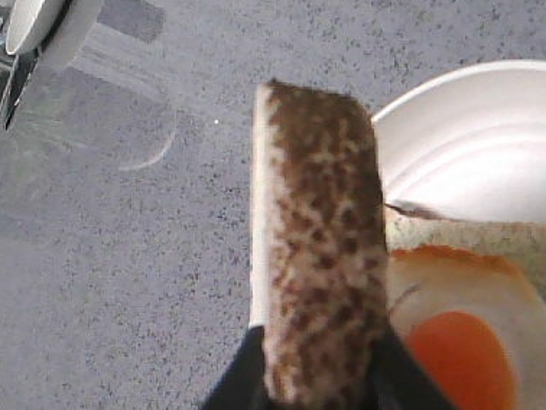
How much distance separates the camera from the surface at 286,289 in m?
0.091

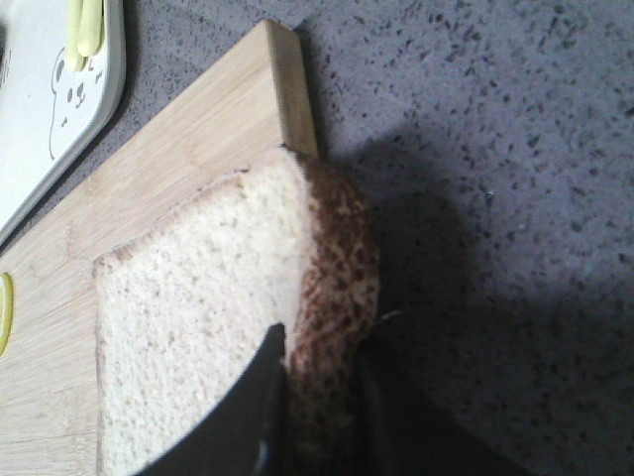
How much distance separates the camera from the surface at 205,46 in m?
0.232

